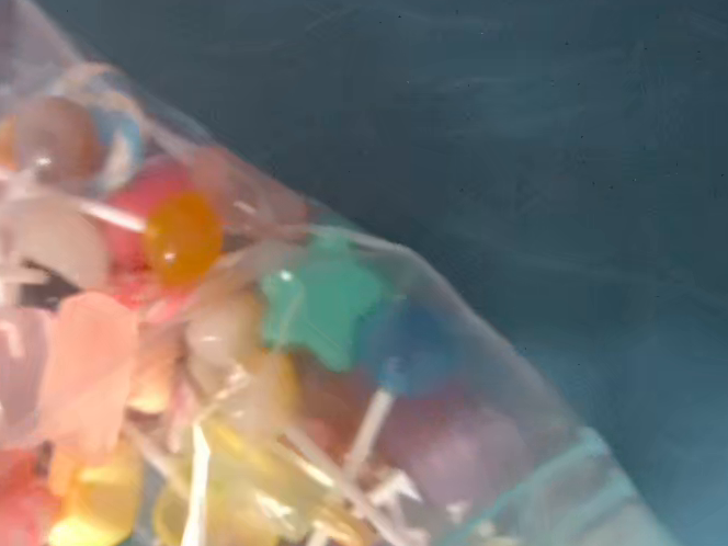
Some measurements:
Find the real distance, not the image one, between the surface at 227,23 and the surface at 661,160. (Unit: centimetres) Don't use digits. -> nine centimetres
I need to know which of the surface at 661,160 and the surface at 227,23 is farther from the camera. -> the surface at 227,23
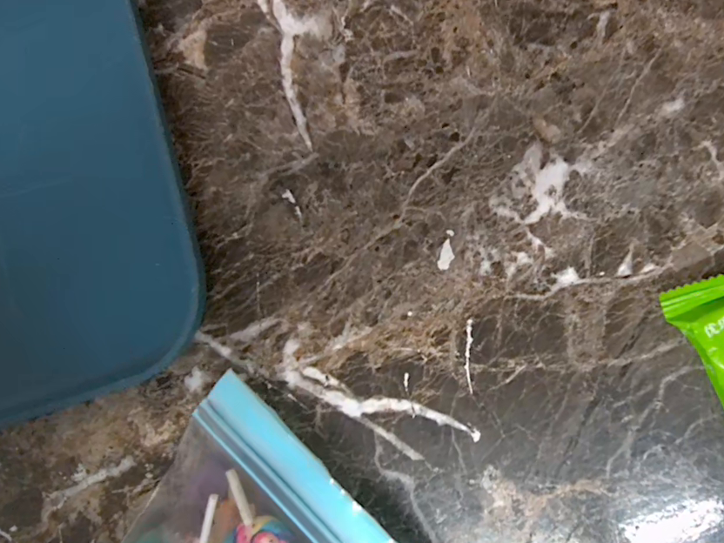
Find the real distance, not the image one, between the surface at 10,67 and the marble seen at 469,123. (Unit: centimetres) Don't use digits. -> nineteen centimetres
I need to know which of the marble seen at 469,123 and the surface at 61,114 is farther from the camera. -> the surface at 61,114
